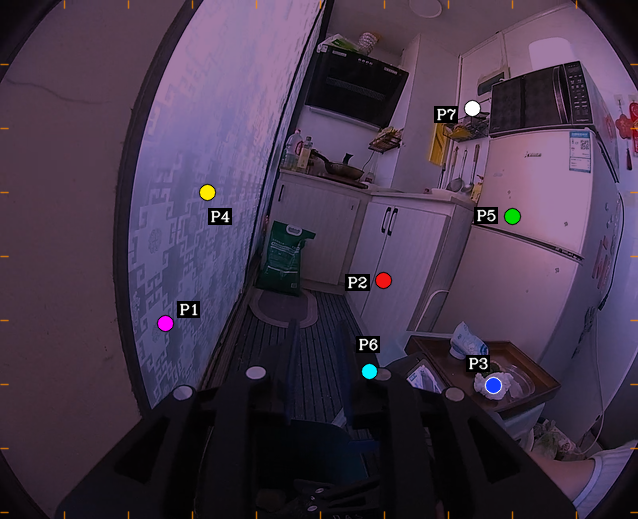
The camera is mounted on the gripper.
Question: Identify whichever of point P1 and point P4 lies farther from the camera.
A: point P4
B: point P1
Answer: A

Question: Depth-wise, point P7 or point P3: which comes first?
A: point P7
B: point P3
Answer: B

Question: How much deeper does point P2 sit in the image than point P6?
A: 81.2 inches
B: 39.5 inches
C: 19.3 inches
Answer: B

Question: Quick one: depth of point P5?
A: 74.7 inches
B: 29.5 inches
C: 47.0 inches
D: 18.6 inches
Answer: D

